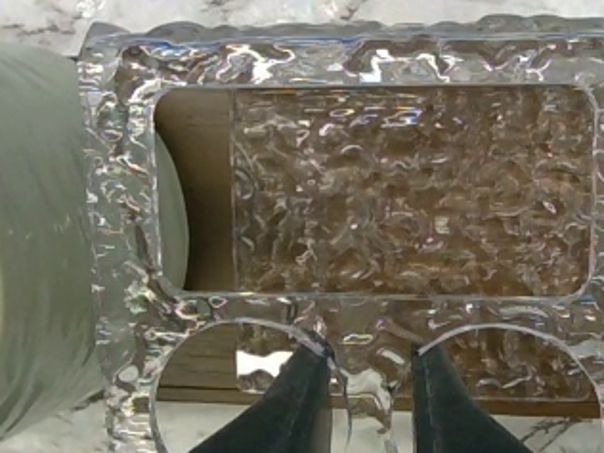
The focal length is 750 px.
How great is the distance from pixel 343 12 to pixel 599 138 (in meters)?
0.130

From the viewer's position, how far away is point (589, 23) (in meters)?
0.122

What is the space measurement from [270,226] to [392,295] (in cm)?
2.6

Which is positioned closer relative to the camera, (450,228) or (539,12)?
(450,228)

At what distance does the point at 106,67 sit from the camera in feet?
0.447

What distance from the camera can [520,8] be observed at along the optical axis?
8.77 inches

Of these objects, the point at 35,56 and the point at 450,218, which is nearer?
the point at 450,218

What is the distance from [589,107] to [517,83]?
13 mm

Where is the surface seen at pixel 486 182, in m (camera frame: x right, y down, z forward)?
(0.032, -0.008, 0.128)

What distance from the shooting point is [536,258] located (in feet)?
0.417

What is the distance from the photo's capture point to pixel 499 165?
0.127m

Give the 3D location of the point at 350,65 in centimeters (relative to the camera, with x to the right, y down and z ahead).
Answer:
(0.9, -2.7, 12.9)

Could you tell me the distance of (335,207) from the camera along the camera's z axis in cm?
13.6

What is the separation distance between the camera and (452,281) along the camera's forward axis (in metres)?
0.133

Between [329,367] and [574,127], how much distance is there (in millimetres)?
62

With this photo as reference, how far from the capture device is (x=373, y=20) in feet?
0.762

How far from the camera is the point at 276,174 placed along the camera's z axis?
5.40 inches

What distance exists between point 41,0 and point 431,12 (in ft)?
0.407

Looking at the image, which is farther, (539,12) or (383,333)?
(539,12)

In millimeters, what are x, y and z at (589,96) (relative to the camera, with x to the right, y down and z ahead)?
(48, -22, 121)

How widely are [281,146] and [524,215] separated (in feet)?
0.146
